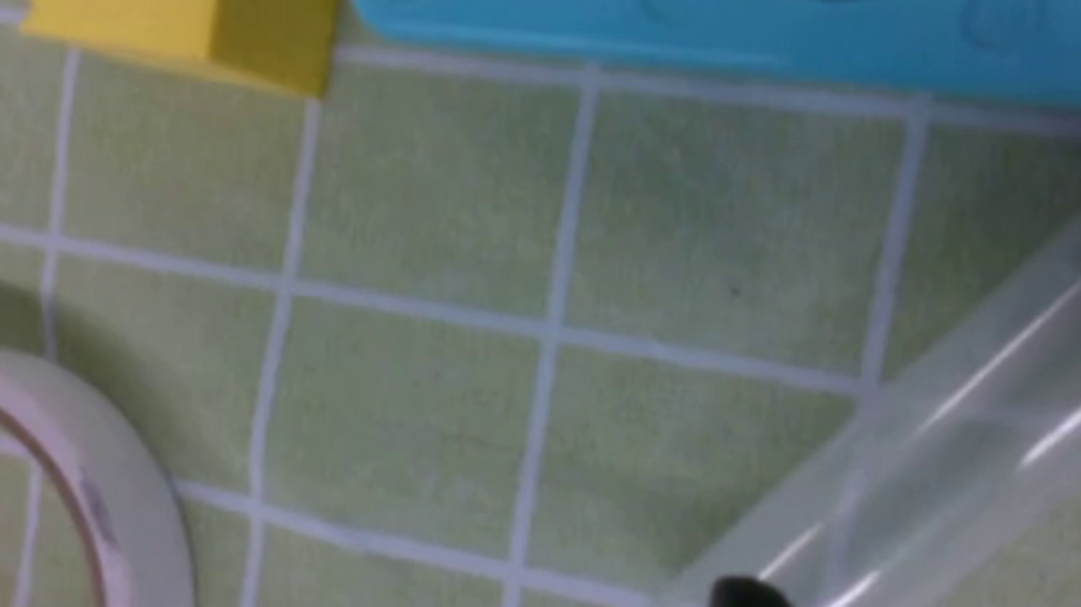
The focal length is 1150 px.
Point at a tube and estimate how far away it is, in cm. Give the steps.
Pixel: (921, 480)
Edge pixels: (856, 415), (985, 558)
Apparent span = √((985 - 856)² + (558 - 415)²) = 193 px
True span ≈ 2.6 cm
Depth = focal length × true span / apparent span = 1150 × 2.6 / 193 = 15.5 cm
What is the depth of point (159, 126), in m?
0.208
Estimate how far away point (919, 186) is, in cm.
16.6
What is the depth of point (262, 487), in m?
0.205
